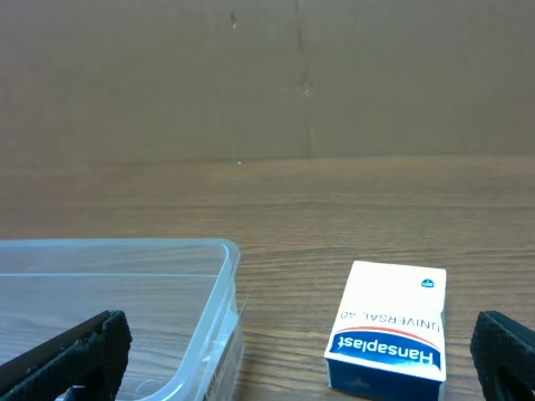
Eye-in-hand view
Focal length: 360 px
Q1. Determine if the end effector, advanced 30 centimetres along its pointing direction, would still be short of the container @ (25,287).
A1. no

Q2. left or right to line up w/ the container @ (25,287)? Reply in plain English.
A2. To bring the tool in line with the container @ (25,287), nudge it left.

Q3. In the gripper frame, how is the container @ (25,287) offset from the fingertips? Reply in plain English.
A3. In the end effector's own frame, reaching the container @ (25,287) takes a move of 24.3 centimetres to the left, 13.4 centimetres down and 18.5 centimetres forward.

